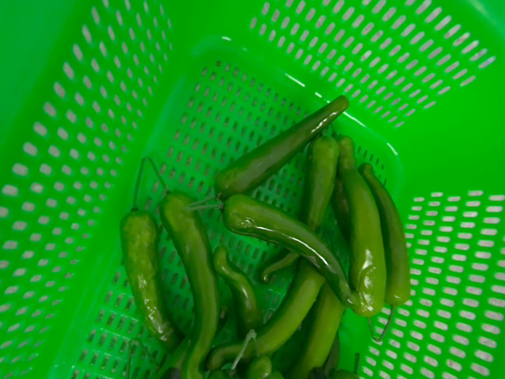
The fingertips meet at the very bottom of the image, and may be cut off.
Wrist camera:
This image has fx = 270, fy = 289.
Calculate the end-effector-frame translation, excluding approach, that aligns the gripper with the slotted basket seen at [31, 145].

left by 7.6 cm, then up by 6.8 cm

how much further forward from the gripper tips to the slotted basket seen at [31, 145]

3.6 cm

